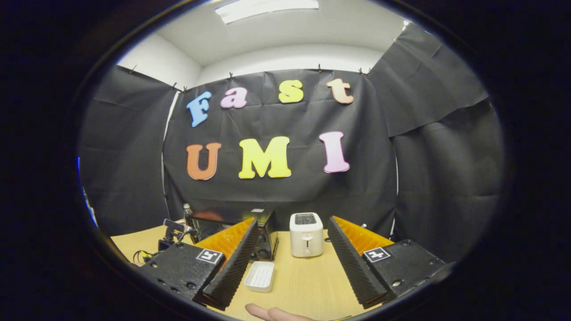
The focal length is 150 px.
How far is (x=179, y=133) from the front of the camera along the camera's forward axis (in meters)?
0.932

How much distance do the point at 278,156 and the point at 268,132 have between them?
0.211 metres

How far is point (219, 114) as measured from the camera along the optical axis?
1.004 meters

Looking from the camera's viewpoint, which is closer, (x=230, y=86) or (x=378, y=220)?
(x=378, y=220)

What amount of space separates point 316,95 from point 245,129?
0.616 meters

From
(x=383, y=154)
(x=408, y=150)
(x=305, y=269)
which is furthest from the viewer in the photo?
(x=383, y=154)

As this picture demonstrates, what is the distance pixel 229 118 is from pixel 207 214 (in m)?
0.812

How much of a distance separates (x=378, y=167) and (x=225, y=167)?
42.16 inches

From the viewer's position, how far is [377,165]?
85.2cm

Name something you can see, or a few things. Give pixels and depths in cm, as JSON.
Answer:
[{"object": "oven", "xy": [266, 238], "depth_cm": 44.2}]

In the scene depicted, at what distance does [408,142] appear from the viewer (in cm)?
66.4

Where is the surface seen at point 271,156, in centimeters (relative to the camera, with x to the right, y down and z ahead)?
(-10.5, -5.3, 93.8)

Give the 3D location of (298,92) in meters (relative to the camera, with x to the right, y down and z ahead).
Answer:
(0.088, -0.629, 0.986)

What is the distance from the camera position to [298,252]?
1.542ft

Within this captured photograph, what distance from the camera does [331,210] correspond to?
857mm

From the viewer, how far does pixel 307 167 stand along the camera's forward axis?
90.4 centimetres

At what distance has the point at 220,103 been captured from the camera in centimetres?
101.7

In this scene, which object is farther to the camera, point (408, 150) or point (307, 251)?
point (408, 150)
